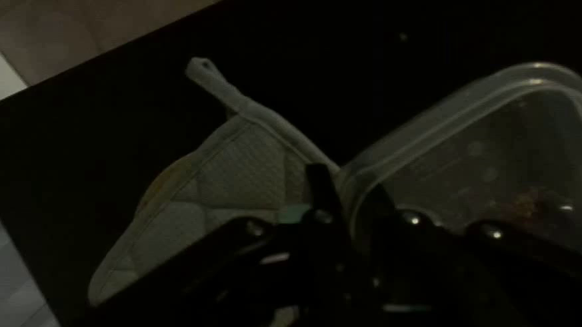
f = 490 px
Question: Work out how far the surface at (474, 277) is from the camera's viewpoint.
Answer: 0.101 m

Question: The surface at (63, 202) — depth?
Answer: 0.361 m

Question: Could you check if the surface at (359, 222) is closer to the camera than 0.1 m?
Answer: No

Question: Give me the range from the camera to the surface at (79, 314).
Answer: 0.401 m

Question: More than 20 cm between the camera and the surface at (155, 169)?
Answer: Yes

